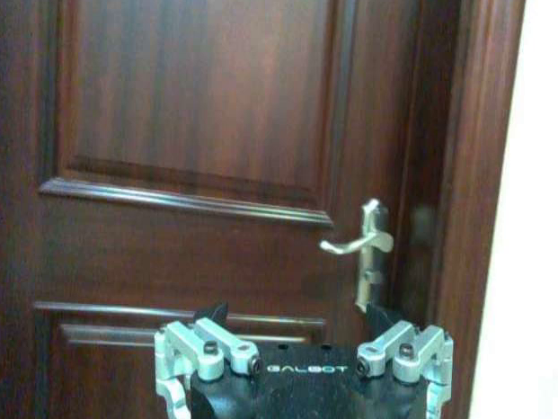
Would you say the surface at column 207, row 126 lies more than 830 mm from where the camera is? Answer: no
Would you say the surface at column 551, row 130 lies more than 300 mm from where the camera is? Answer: yes
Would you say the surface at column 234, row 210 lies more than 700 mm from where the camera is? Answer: no
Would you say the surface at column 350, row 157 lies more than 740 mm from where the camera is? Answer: no
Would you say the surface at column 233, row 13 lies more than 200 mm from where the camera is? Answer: yes
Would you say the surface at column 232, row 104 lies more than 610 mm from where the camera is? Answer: no
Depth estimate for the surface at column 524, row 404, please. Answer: 461 mm
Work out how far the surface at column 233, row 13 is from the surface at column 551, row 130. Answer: 501 mm
